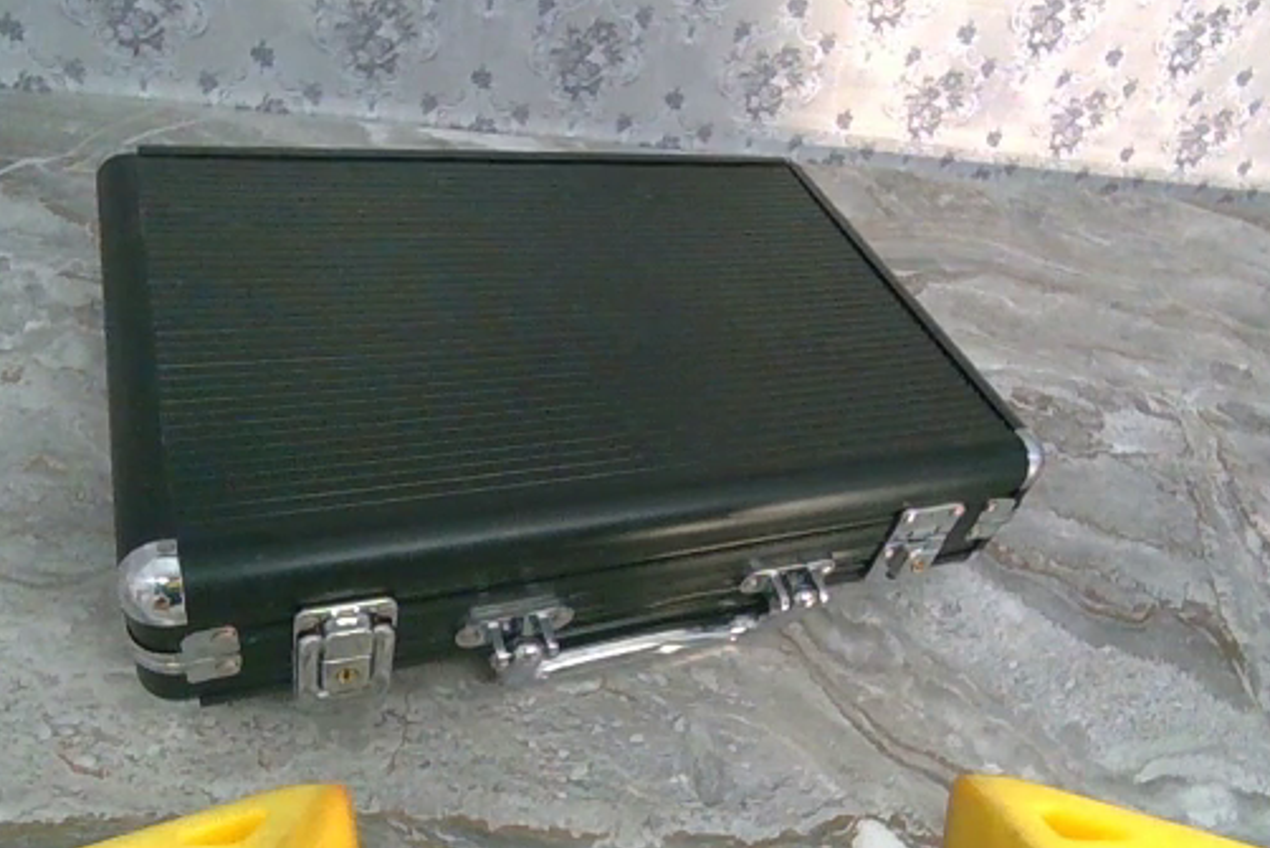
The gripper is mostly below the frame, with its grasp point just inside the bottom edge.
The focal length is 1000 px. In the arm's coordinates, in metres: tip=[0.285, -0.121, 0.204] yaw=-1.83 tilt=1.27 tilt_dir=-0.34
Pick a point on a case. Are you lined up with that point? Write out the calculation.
Case: at (522, 337)
Going straight down, the gripper lands: below the picture
Offset right in the picture ≈ -0.013 m
Offset up in the picture ≈ 0.223 m
Picture right, in the arm's axes = (cos(yaw), sin(yaw)) = (cos(-1.83), sin(-1.83)) = (-0.256, -0.967)
Picture up, in the arm's axes = (-sin(yaw), cos(yaw)) = (0.967, -0.256)
Move = offset right × picture right + offset up × picture up = -0.013 × (-0.256, -0.967) + 0.223 × (0.967, -0.256) = (0.219, -0.045) m
Goal = tip + move = (0.285, -0.121) + (0.219, -0.045) = (0.504, -0.166) m
Length of the move = √(0.219² + (-0.045)²) = 0.224 m
Lined up (within 0.02 m)? 0.224 ≥ 0.02, so no
